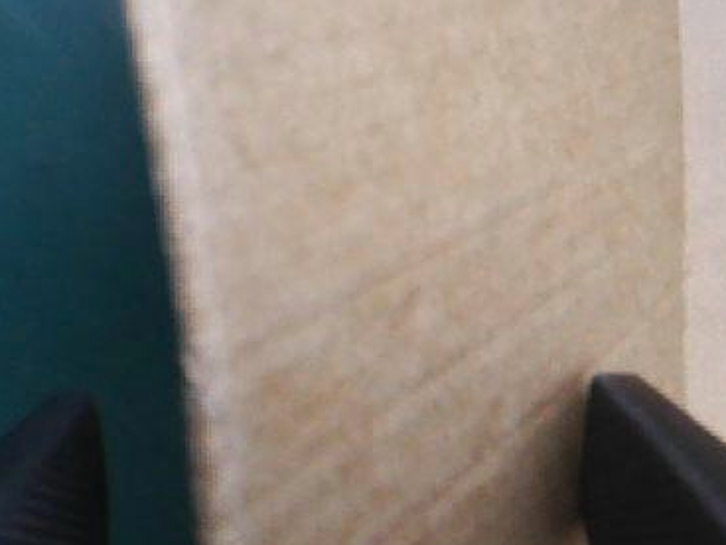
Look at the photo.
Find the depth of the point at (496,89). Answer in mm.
Around 106 millimeters.

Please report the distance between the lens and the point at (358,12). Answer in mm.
Around 83 millimeters.

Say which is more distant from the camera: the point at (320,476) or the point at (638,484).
The point at (638,484).

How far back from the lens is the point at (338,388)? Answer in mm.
Around 82 millimeters.

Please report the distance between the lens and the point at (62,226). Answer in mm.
Around 180 millimeters.

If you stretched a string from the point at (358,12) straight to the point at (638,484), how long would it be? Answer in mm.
Around 56 millimeters.

